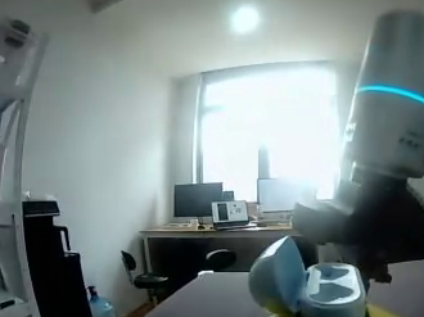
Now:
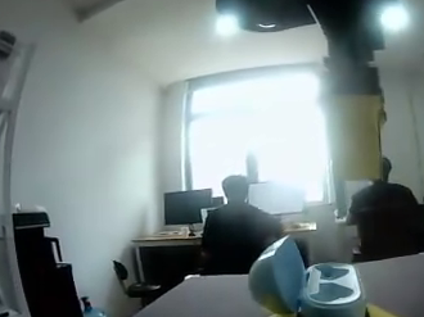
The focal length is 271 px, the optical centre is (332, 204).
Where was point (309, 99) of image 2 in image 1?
[323, 97]
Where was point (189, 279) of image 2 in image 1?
[202, 275]
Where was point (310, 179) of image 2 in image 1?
[322, 176]
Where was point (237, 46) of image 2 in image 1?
[252, 42]
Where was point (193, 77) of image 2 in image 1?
[207, 70]
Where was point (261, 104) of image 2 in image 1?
[275, 100]
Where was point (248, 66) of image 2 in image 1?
[263, 61]
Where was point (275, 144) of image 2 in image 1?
[288, 140]
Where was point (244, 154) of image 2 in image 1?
[257, 149]
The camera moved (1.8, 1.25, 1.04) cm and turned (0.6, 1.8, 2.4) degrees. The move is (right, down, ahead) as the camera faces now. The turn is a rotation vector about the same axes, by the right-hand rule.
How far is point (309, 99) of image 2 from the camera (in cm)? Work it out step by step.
In image 1: (323, 97)
Lens distortion: too large to triangulate
Estimated depth ≈ 268.0 cm
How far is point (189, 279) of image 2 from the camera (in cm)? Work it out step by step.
In image 1: (202, 275)
Lens distortion: too large to triangulate
Estimated depth ≈ 64.9 cm
